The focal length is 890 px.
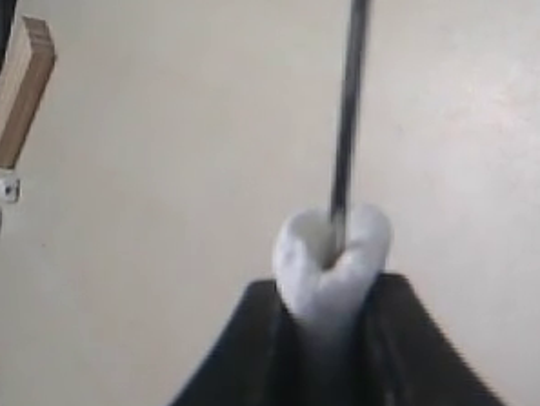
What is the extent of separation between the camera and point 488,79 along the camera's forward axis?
301 mm

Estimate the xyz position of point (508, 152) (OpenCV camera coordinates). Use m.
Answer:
(0.078, -0.016, 0.290)

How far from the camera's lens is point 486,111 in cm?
30.1

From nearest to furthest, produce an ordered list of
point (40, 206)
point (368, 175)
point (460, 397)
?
point (460, 397)
point (368, 175)
point (40, 206)

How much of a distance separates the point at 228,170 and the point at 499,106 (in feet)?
0.602

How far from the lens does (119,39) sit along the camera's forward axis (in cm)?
59.4

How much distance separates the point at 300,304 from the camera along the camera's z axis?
10.7cm

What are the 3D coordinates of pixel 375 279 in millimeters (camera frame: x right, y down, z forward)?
(13, 9, 112)

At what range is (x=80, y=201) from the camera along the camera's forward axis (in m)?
0.616

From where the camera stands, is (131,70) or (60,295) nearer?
(131,70)

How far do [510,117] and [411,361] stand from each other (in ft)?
0.696

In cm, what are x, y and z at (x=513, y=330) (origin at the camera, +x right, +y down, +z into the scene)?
(7.6, 3.9, 28.3)

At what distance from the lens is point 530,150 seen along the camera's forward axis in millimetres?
283

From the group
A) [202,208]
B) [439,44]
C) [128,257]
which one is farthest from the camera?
[128,257]

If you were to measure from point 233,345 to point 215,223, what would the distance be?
35.6cm

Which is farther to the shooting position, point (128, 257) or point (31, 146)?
point (31, 146)

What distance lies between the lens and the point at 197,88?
0.489 m

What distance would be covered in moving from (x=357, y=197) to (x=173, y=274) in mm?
161

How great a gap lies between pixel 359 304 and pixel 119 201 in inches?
18.37

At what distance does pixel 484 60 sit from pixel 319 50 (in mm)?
105

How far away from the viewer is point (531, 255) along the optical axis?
0.279 meters

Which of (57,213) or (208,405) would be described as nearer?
(208,405)

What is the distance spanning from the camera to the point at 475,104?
0.305 m
